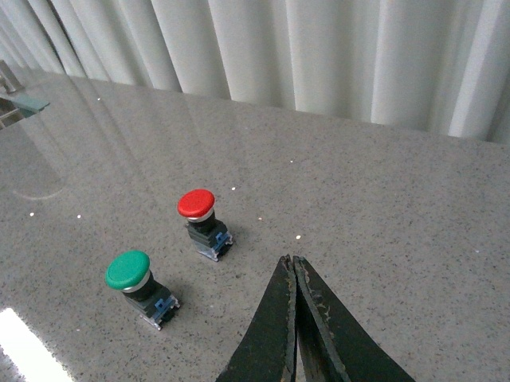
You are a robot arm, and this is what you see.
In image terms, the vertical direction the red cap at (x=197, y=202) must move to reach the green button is down.
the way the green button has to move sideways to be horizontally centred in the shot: right.
